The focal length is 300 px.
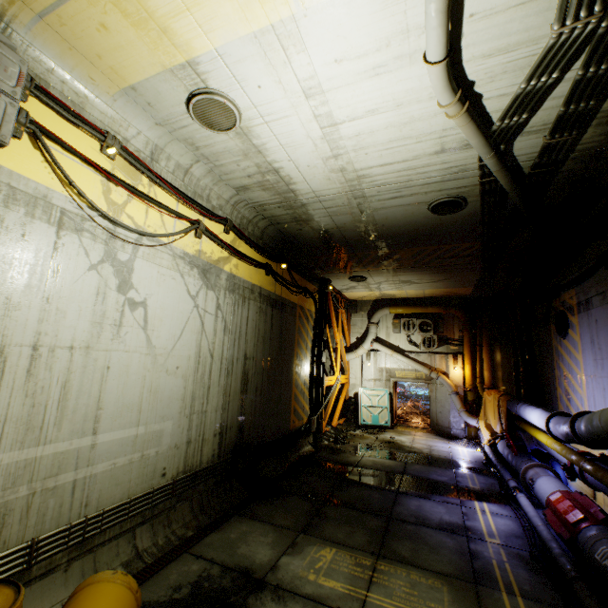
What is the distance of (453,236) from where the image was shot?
898cm

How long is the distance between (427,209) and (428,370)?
10730 mm

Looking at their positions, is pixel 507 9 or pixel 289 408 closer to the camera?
pixel 507 9

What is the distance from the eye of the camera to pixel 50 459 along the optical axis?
3975 millimetres

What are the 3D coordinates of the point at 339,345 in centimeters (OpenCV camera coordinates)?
(191, 222, 1633)

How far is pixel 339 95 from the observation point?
4.47 m

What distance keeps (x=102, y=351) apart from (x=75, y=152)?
2.85m

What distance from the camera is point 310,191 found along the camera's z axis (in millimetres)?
7035

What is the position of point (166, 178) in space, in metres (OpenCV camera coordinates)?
(-2.63, -2.41, 5.83)

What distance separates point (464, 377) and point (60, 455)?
16.6m

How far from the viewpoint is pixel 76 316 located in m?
4.30

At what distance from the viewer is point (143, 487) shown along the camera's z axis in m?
5.22

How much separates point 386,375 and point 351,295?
16.3 ft

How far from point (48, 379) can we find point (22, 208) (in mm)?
2183

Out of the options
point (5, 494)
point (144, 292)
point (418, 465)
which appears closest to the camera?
point (5, 494)

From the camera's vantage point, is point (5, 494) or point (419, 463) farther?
point (419, 463)

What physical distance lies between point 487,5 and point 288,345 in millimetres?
8974

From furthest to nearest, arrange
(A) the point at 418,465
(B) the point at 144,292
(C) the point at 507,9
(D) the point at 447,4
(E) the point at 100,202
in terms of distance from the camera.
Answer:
(A) the point at 418,465 → (B) the point at 144,292 → (E) the point at 100,202 → (C) the point at 507,9 → (D) the point at 447,4

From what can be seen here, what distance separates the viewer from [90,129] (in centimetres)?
446

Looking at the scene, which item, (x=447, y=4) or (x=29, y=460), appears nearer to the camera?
(x=447, y=4)

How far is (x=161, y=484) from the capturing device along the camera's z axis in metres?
5.57

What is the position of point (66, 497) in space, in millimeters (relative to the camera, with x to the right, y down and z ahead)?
(-3225, 2631, 4137)

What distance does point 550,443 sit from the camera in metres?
7.02
